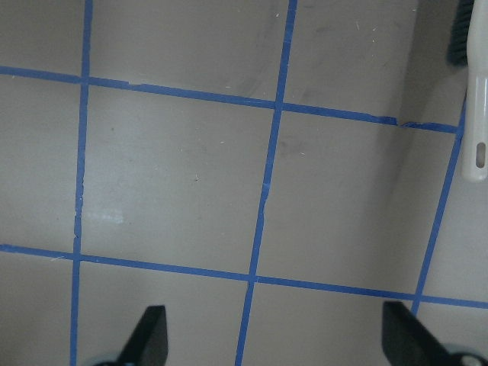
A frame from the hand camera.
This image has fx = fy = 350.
How far sideways must you move the gripper to be aligned with the glossy white plastic handle, in metres?
right by 0.238
Along the tool's pointing axis, how far past the tip is the glossy white plastic handle, in metres? Leave out the unit.
0.239
My hand camera: how far up or down to the glossy white plastic handle from my aim, in metres?
up by 0.083
